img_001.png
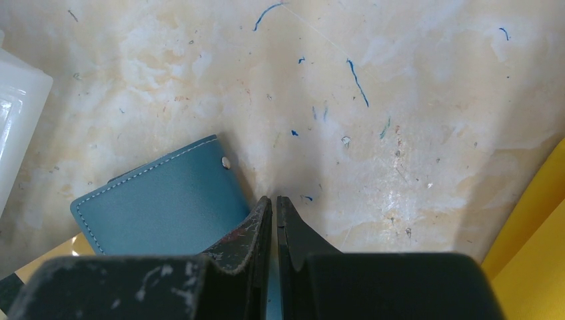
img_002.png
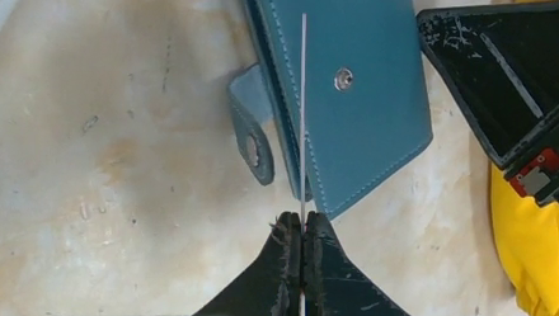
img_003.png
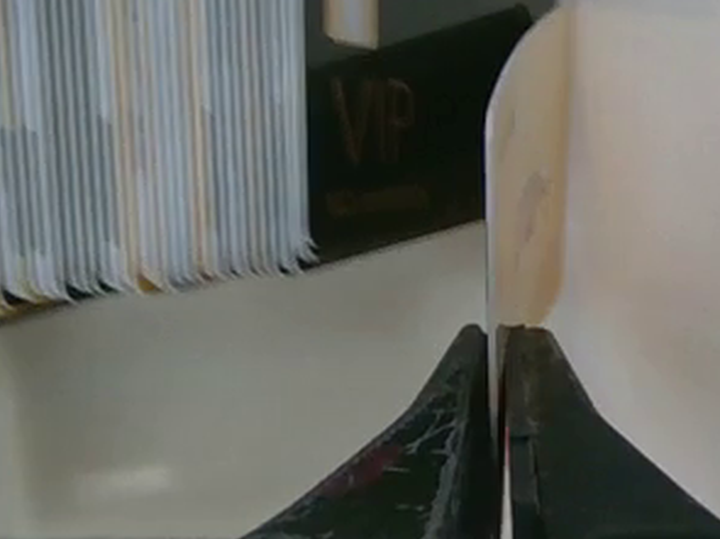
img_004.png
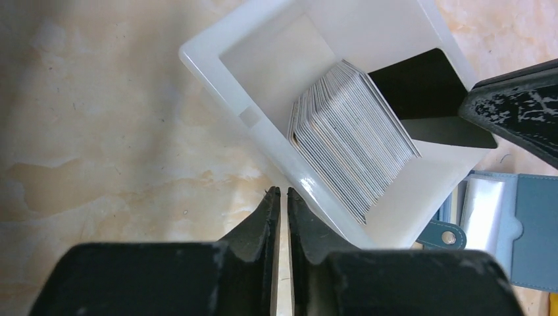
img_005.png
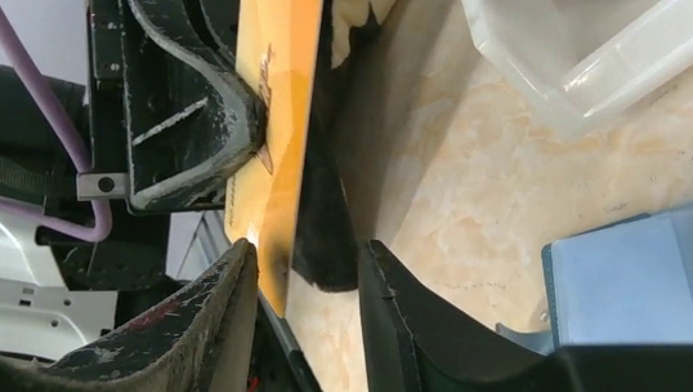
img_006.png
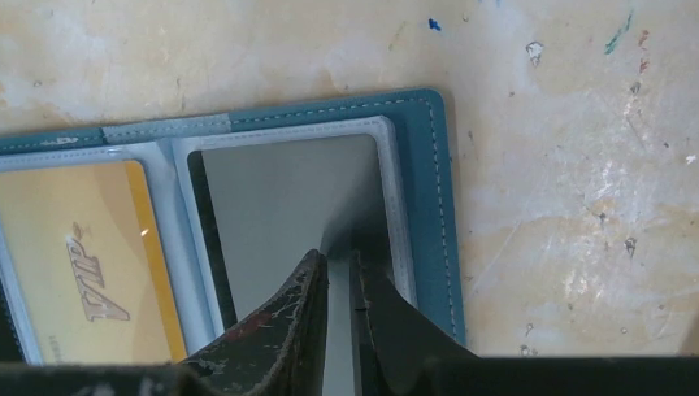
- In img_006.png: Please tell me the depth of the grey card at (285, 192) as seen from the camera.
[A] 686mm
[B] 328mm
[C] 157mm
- C
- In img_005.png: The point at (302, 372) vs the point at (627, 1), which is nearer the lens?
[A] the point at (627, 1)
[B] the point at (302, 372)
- A
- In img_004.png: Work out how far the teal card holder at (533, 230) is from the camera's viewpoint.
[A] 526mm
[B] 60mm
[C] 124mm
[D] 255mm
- D
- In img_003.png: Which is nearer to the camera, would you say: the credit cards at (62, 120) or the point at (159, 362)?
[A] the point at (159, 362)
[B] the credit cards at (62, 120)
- B
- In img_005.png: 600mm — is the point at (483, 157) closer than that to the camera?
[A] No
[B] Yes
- B
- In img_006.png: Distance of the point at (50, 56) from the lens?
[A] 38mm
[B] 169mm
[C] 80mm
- B
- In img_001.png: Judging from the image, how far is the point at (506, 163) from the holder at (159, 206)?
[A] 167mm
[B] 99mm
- A
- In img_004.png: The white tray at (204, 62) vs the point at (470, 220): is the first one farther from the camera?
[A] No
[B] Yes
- A
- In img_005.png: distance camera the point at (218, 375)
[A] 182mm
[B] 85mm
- B
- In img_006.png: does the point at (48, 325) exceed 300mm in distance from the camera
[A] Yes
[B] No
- B
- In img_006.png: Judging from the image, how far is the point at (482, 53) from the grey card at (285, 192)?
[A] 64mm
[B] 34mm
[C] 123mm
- A
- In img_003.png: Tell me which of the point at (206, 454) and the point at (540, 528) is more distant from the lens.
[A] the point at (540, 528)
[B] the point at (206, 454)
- B
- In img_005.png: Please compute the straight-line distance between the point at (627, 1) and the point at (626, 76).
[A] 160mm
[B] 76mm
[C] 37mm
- B
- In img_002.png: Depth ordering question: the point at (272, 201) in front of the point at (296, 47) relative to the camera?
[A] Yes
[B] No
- B
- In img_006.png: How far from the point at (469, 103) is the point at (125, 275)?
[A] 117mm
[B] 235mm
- A
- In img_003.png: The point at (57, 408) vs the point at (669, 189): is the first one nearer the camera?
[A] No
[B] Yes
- A
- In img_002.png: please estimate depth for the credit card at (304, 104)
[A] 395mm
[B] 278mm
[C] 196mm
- C
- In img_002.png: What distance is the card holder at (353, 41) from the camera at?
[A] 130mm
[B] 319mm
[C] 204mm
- C
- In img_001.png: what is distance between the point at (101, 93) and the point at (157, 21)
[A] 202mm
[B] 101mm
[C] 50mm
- C
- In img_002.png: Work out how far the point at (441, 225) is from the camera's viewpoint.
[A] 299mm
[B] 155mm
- A
